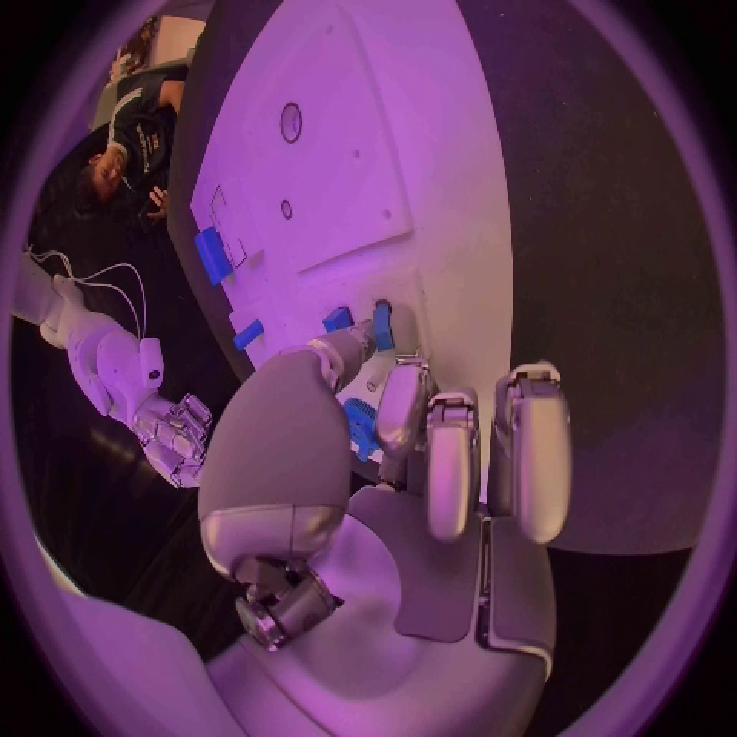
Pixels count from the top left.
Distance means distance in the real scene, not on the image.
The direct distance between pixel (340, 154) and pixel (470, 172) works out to 8 centimeters.
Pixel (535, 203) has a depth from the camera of 7 centimeters.
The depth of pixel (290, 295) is 19 centimeters.
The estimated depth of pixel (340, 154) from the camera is 10 centimeters.
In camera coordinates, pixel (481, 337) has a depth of 13 centimeters.
